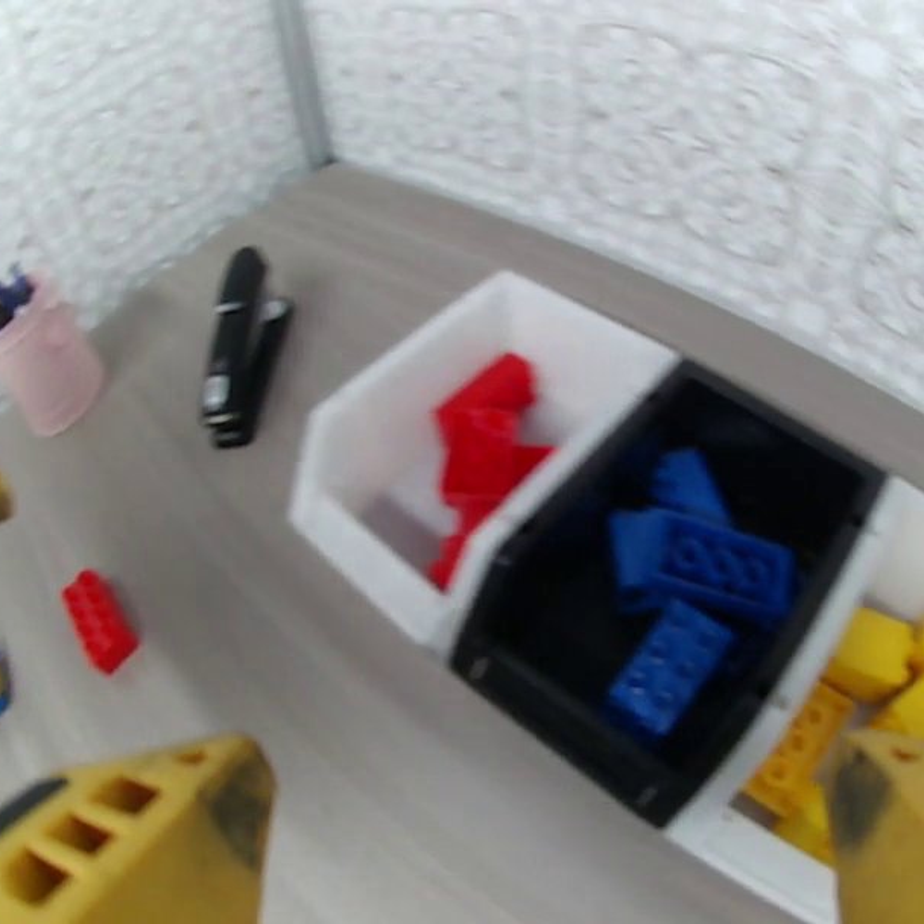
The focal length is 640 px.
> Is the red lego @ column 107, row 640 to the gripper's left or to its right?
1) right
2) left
2
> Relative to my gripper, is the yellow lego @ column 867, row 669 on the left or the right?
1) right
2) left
1
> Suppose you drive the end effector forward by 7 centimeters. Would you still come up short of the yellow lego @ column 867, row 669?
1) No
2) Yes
2
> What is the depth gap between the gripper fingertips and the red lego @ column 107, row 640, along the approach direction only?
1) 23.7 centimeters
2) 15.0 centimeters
2
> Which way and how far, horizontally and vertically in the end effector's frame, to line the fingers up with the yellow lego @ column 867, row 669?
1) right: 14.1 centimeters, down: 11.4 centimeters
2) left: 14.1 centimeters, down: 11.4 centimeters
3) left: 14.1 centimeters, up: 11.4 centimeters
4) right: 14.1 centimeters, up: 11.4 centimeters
1
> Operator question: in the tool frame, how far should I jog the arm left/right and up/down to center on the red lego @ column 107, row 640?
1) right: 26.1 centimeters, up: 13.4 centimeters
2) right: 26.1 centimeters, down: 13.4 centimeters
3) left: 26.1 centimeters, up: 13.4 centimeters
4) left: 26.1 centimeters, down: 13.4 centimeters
4
